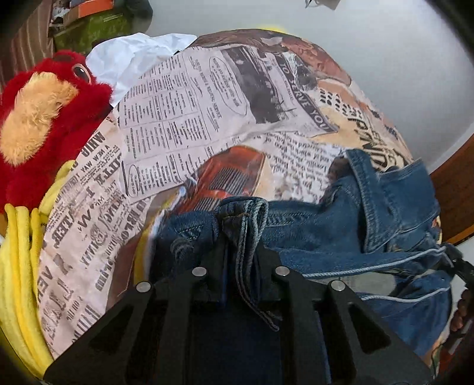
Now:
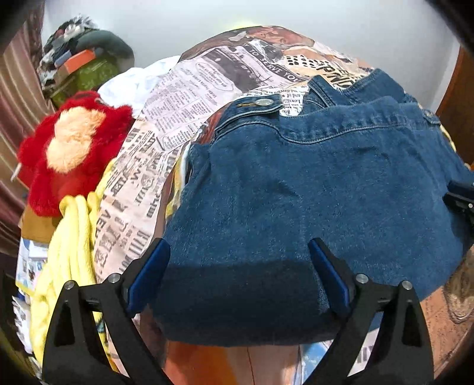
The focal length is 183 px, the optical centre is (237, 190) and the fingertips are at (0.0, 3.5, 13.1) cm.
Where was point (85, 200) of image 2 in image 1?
[26, 222]
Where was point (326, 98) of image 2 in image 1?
[366, 193]
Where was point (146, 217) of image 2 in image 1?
[95, 288]
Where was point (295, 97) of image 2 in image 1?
[322, 161]
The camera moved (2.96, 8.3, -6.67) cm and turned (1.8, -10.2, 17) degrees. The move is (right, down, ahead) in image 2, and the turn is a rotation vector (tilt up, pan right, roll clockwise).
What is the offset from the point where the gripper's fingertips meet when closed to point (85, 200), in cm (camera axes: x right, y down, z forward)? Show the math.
Match in image 1: (26, 222)
Lens distortion: too large to triangulate
Depth by eye ≈ 18.5 cm
Right of the camera ≈ -21.0 cm
Down from the camera ≈ 1.4 cm
From the fingertips = (right, down, depth) − fingertips = (-21.0, 1.4, 18.5) − (0.0, 3.5, 13.1) = (-21.0, -2.1, 5.4) cm
Between the fingers? no
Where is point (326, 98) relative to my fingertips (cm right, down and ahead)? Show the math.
Match in image 1: (366, 193)
Lens distortion: noticeable, but triangulation still works here
Without the rotation = (366, 193) rotated by (-1.8, 10.2, -17) degrees = (417, 150)
Disparity in x = 417 − 326 = 91 px
Pixels from centre = 417 − 237 = 180 px
Depth = (focal length × move right − pixels from centre × move ahead) ÷ disparity = (183 × 2.96 − 180 × (-6.67)) ÷ 91 = (541.68 − (-1200.6)) ÷ 91 = 1742.28 ÷ 91 = 19.1 cm
Right of the camera ≈ 11.3 cm
Down from the camera ≈ -11.8 cm
From the fingertips = (right, down, depth) − fingertips = (11.3, -11.8, 19.1) − (0.0, 3.5, 13.1) = (11.3, -15.3, 6.0) cm
Between the fingers? no
